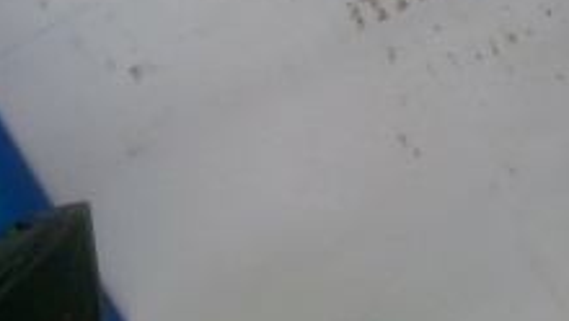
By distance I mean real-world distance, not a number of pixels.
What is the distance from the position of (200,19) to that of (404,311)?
18.5 centimetres

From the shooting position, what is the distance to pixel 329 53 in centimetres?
28.5

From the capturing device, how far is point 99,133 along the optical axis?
289 mm

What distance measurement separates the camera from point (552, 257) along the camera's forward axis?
0.965 feet

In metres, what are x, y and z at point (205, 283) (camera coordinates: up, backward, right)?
(-0.065, -0.296, -0.042)

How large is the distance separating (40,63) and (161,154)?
76 millimetres

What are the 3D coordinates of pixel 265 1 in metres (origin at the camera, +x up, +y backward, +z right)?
(0.078, -0.283, -0.010)

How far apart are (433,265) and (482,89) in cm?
9.5

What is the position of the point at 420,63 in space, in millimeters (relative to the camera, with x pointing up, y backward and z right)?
(49, -286, 69)

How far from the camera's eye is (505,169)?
29.1cm

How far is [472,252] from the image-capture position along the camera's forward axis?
0.964 feet

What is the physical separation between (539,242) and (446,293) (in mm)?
56

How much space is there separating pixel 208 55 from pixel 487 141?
14.9cm

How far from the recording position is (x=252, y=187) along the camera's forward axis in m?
0.29

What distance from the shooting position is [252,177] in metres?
0.29

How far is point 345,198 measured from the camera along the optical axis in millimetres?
292

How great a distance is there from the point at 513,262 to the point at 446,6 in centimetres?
13.8

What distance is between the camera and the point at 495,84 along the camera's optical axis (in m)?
0.29
